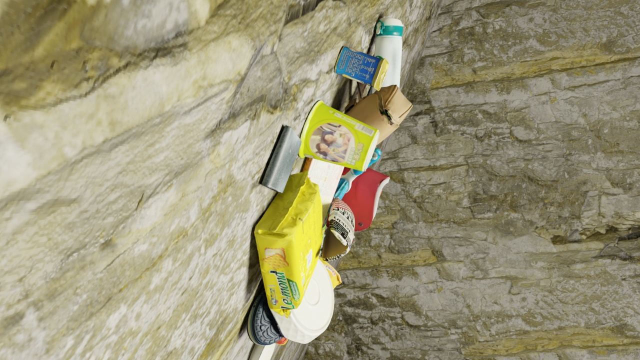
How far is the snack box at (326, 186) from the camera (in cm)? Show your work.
Edges: (341, 166), (323, 223)
Actual span ≈ 12.2 cm
Apparent span = √((341 − 323)² + (223 − 166)²) = 60 px
Focal length ≈ 460 px
Distance = focal length × actual span ÷ apparent span = 460 × 12.2 ÷ 60 = 93.5 cm
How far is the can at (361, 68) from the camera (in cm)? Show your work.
Edges: (337, 59), (385, 76)
Actual span ≈ 9.7 cm
Apparent span = √((385 − 337)² + (76 − 59)²) = 51 px
Distance = focal length × actual span ÷ apparent span = 460 × 9.7 ÷ 51 = 87.5 cm
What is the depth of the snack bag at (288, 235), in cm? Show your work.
Edges: (290, 175), (289, 313)
Actual span ≈ 25.1 cm
Apparent span = √((290 − 289)² + (313 − 175)²) = 138 px
Distance = focal length × actual span ÷ apparent span = 460 × 25.1 ÷ 138 = 83.7 cm
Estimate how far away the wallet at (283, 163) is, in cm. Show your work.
Edges: (292, 128), (268, 188)
Actual span ≈ 10.2 cm
Apparent span = √((292 − 268)² + (188 − 128)²) = 65 px
Distance = focal length × actual span ÷ apparent span = 460 × 10.2 ÷ 65 = 72.2 cm
